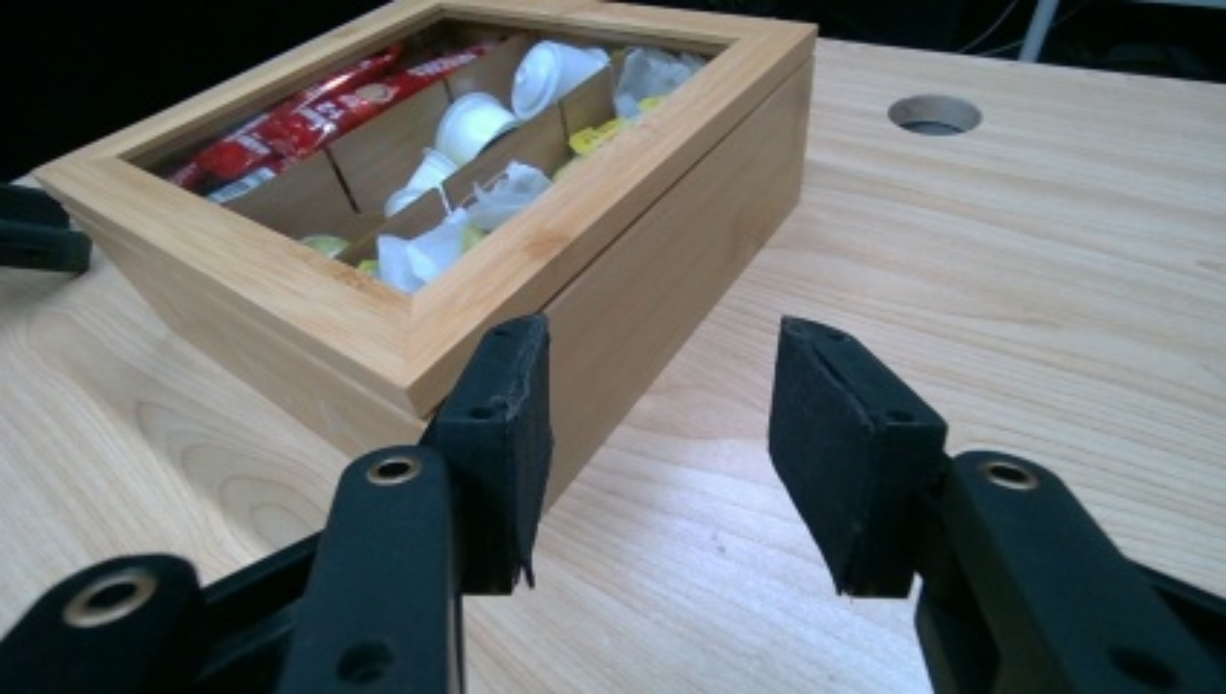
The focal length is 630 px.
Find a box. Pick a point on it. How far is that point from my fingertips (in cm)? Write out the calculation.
Where the fingertips would meet: pixel (661, 383), depth ≈ 11.2 cm
Box: pixel (620, 255), depth ≈ 19.6 cm
Ahead = object depth − fingertip depth = 19.6 − 11.2 = 8.4 cm
Right of the fingertips ≈ -0.6 cm
Down from the fingertips ≈ -3.5 cm
Straight-line distance = √(ahead² + right² + down²) = √(8.4² + (-0.6)² + (-3.5)²) = 9.1 cm
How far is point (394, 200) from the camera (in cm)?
28.1
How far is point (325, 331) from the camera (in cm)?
15.8
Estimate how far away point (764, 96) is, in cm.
24.3
